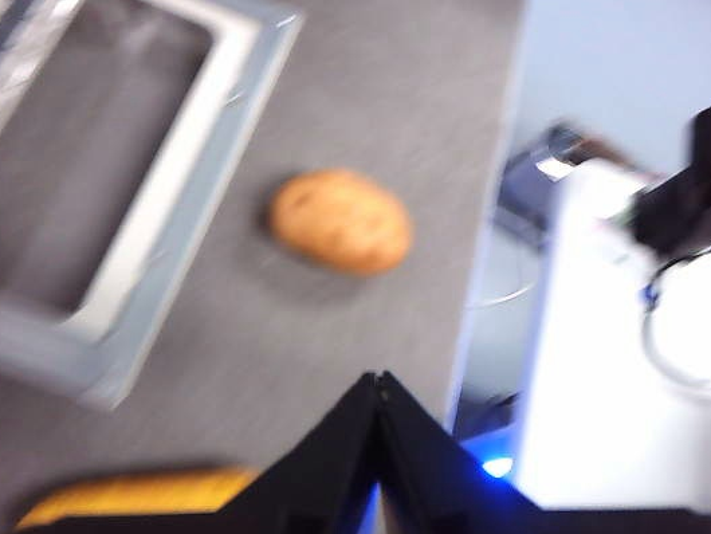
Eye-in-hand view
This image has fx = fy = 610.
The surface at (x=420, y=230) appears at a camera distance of 46 centimeters.
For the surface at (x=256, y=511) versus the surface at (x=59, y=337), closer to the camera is the surface at (x=256, y=511).
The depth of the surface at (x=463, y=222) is 47 centimeters.
